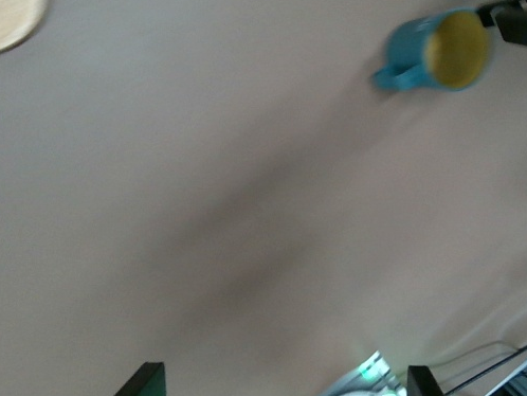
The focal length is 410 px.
Would cropping away the left half of the photo leave the cup in it?
a: no
b: yes

b

The cup sits toward which compass direction, east or west, if this photo was taken with the camera level and looking south?
a: west
b: east

a

